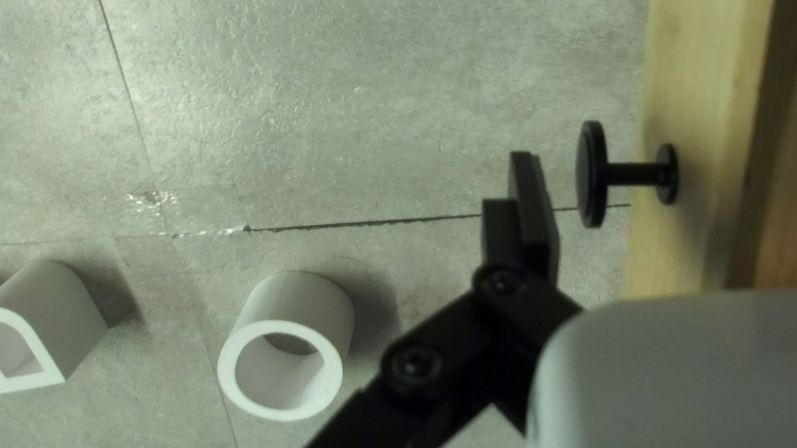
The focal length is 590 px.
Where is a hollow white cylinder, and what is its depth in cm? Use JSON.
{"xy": [280, 385], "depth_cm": 31.7}
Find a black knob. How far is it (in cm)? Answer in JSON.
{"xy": [599, 174], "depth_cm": 15.5}
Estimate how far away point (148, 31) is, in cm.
26.4
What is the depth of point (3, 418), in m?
0.35
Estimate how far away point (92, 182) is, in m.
0.29
